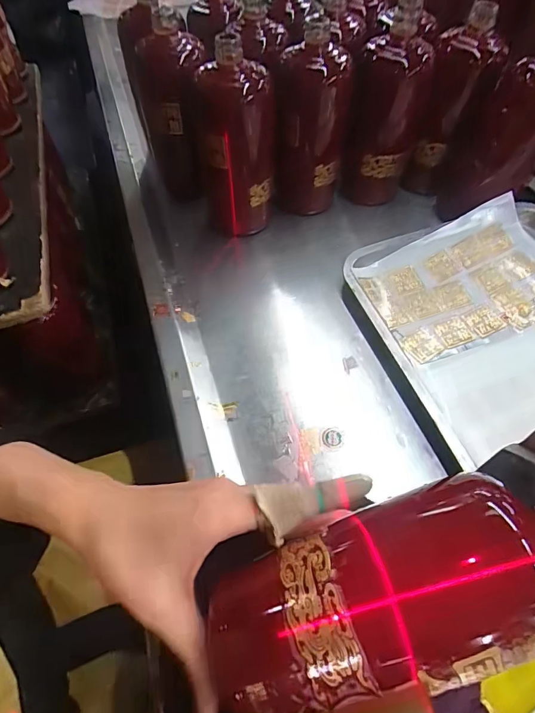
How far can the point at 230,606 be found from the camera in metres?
0.218

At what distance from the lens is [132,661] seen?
0.319m

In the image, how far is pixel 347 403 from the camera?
0.374m

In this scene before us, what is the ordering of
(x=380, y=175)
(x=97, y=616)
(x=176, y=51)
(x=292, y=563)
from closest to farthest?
(x=292, y=563) → (x=97, y=616) → (x=176, y=51) → (x=380, y=175)

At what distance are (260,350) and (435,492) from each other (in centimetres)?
22.9

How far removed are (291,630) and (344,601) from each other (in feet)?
0.089

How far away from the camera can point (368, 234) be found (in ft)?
1.684

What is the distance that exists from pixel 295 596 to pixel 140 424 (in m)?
0.381

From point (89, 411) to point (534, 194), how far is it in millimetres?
616

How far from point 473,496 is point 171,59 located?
19.90 inches

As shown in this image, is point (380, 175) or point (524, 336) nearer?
point (524, 336)

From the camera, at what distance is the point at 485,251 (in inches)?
18.53

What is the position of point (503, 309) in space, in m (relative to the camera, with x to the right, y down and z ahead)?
(0.245, -0.049, 0.432)

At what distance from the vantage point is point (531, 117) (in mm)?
442

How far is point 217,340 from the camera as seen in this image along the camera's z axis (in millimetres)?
424

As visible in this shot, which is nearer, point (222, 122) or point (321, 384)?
point (321, 384)

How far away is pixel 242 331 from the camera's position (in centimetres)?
43.3

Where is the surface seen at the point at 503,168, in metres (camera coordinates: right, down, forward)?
(0.271, -0.216, 0.478)

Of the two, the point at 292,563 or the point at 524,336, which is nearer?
the point at 292,563

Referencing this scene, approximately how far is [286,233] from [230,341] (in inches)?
7.09

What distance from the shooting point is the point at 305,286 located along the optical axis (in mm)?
459

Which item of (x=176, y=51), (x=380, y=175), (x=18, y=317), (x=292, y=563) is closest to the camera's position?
(x=292, y=563)

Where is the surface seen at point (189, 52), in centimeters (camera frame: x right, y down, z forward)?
(-8.4, -32.8, 44.9)
